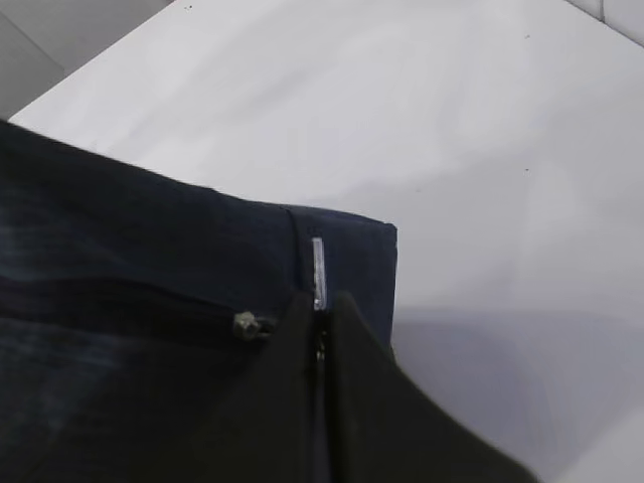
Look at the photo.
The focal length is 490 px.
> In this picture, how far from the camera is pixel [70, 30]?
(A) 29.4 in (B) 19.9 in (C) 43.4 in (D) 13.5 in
A
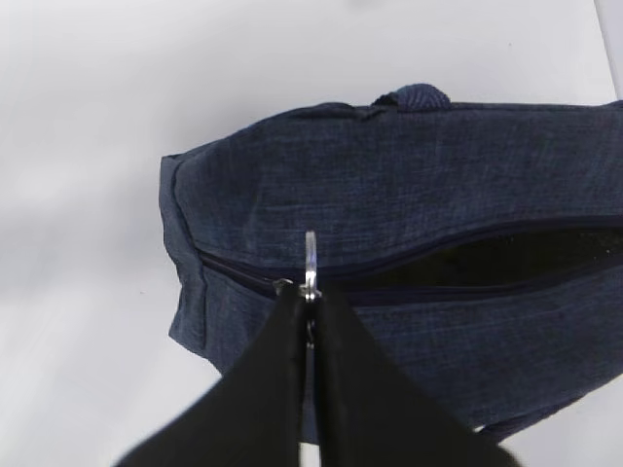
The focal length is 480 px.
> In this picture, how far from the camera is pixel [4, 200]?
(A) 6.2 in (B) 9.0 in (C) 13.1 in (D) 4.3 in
C
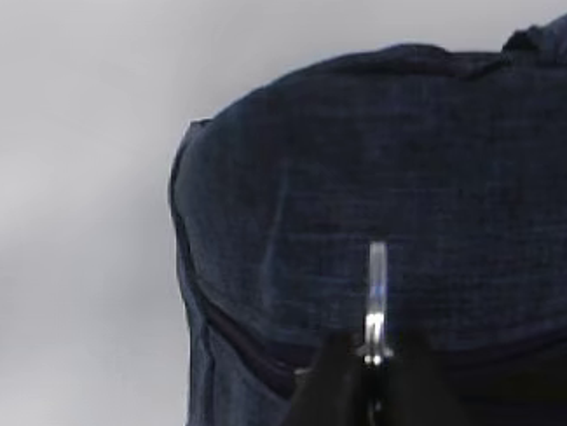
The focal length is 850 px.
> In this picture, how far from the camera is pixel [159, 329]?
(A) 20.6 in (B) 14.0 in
B
